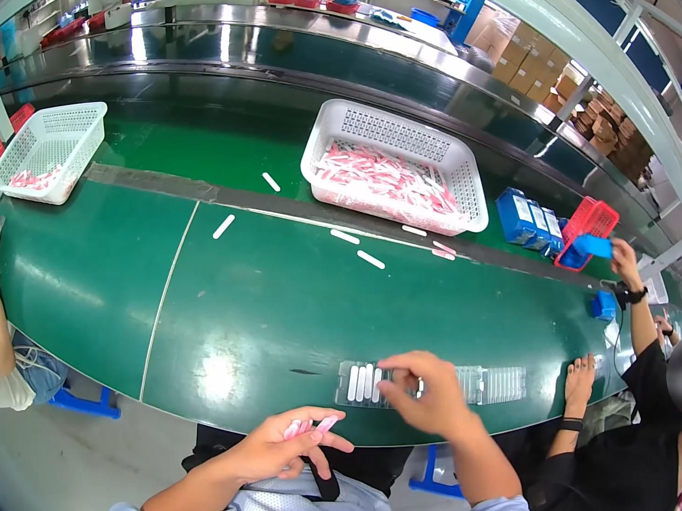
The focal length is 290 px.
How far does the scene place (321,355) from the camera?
39.6 cm

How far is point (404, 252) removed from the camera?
506 millimetres

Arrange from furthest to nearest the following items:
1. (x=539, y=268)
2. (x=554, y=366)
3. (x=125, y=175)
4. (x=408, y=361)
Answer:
(x=539, y=268) → (x=554, y=366) → (x=125, y=175) → (x=408, y=361)

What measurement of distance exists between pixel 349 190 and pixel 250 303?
0.820ft

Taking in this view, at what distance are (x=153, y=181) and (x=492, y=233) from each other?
737mm

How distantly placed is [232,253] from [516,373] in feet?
1.82

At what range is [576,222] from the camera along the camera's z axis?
560 millimetres

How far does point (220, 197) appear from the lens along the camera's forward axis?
464 millimetres

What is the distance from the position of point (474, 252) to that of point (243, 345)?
47.0cm

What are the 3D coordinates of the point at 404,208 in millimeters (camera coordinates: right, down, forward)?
(115, -85, 500)

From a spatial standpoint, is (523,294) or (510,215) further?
(510,215)

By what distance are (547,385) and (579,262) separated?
0.39 m

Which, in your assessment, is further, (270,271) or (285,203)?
(285,203)

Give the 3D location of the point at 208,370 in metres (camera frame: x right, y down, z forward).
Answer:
(-0.183, 0.161, 0.341)

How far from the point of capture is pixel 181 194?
446 millimetres

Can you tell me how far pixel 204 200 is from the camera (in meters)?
0.45

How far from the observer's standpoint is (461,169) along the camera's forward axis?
60.0cm

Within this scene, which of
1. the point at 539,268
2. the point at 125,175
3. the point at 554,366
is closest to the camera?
the point at 125,175

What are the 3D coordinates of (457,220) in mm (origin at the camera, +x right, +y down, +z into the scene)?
(224, -66, 513)

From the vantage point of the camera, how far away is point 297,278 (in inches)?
17.16

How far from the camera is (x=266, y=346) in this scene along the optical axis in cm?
38.1

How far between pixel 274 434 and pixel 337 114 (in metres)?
0.60

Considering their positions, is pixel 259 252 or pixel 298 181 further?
pixel 298 181
